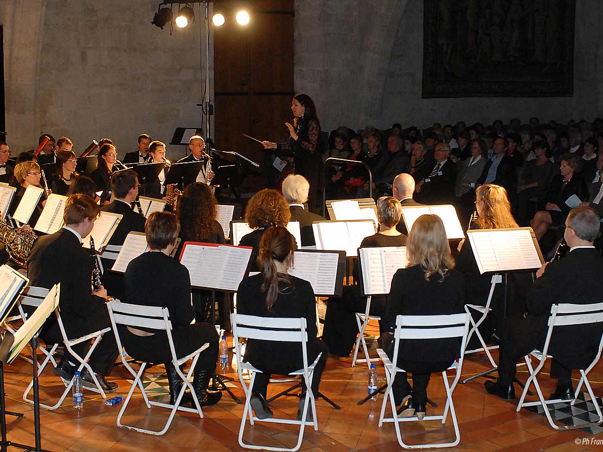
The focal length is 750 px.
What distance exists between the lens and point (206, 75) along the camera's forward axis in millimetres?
13595

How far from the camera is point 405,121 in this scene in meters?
16.2

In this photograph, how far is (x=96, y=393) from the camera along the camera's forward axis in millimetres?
5254

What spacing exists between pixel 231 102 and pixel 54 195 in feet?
24.5

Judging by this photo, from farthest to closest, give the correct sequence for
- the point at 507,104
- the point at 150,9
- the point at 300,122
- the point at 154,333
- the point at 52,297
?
the point at 507,104 > the point at 150,9 > the point at 300,122 > the point at 154,333 > the point at 52,297

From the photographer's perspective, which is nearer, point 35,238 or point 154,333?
point 154,333

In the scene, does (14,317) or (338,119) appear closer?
(14,317)

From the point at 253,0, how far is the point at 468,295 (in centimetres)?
937

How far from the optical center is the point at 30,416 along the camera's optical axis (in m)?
4.82

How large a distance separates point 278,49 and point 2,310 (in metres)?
11.3

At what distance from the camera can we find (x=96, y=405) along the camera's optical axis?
5.04 m

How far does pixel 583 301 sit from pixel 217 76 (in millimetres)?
10238

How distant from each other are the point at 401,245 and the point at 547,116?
13.0 metres

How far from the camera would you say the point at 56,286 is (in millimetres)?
3429

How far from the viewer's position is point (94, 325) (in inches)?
199

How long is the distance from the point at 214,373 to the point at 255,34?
32.3ft

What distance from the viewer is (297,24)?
14391 millimetres

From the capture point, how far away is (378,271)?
16.6 ft

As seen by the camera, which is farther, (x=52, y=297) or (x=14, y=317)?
(x=14, y=317)

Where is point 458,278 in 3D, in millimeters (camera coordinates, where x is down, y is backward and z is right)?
(316, -4564, 944)

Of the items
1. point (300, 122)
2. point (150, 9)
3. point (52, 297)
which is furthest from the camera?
point (150, 9)

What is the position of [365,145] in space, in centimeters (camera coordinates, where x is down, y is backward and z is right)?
(-151, -1410, 119)

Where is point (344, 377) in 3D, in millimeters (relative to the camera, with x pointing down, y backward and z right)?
(1125, -5595, 319)
